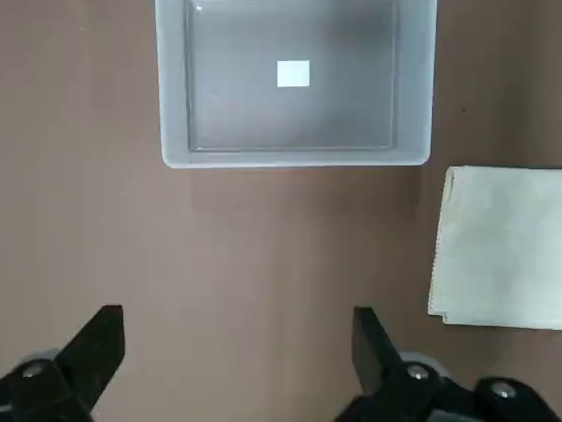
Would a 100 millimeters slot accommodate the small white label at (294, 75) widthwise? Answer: yes
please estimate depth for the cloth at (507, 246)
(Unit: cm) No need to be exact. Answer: around 57 centimeters
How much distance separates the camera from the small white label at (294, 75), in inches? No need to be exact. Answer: around 22 inches
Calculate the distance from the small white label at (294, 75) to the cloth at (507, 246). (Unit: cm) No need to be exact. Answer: around 40 centimeters
